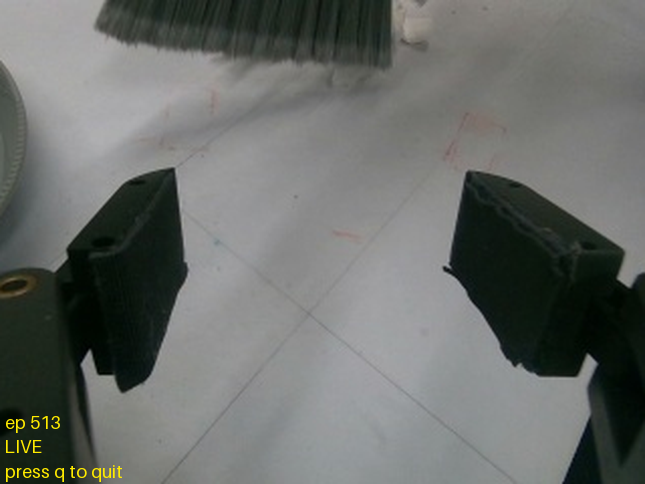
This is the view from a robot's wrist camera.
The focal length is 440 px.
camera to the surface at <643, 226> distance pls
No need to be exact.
About 23 cm
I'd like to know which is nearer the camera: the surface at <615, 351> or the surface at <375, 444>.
The surface at <615, 351>
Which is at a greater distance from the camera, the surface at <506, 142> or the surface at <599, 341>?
The surface at <506, 142>
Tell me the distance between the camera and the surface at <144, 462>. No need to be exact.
About 14 cm
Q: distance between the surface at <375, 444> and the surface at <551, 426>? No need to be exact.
About 7 cm
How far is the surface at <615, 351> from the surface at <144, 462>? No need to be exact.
About 14 cm
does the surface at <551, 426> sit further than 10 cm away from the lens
Yes
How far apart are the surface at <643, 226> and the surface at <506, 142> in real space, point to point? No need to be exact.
About 8 cm
